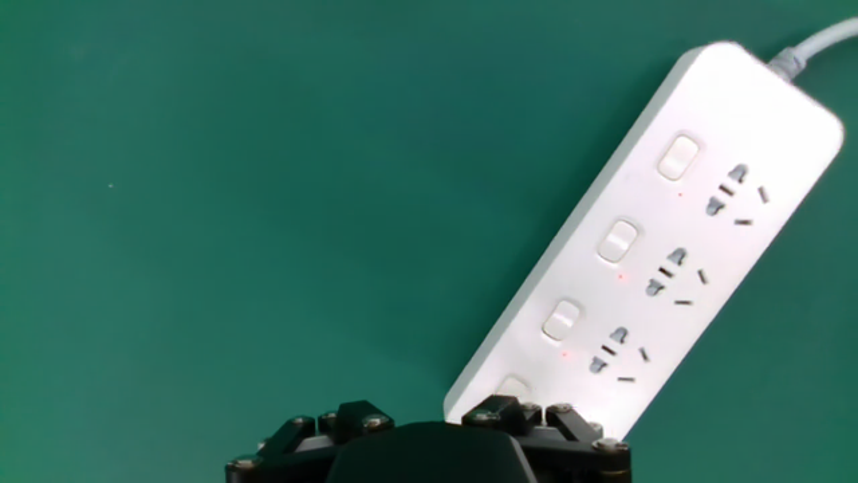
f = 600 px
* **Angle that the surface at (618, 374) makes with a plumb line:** 88 degrees
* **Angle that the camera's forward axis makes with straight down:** 10 degrees
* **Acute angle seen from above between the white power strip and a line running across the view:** 57 degrees
